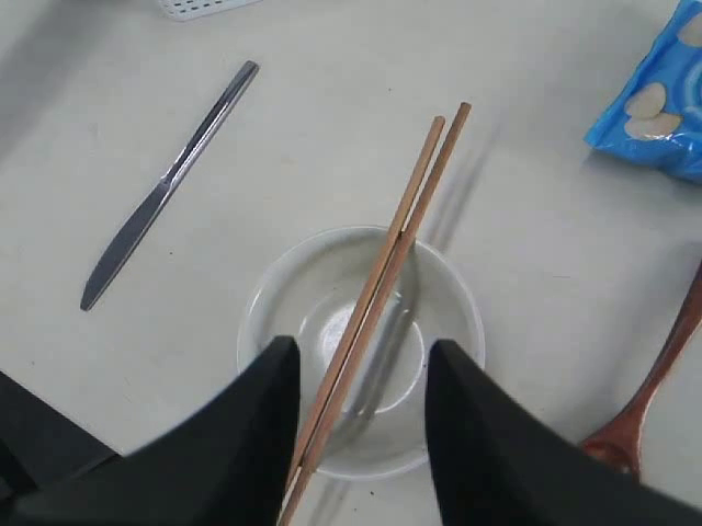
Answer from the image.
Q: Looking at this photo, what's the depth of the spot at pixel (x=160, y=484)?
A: 6.1 cm
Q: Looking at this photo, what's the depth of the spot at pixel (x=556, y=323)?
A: 31.4 cm
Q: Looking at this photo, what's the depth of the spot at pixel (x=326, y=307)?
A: 32.7 cm
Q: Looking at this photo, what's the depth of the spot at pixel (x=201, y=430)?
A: 7.7 cm
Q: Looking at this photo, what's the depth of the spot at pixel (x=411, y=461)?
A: 25.1 cm
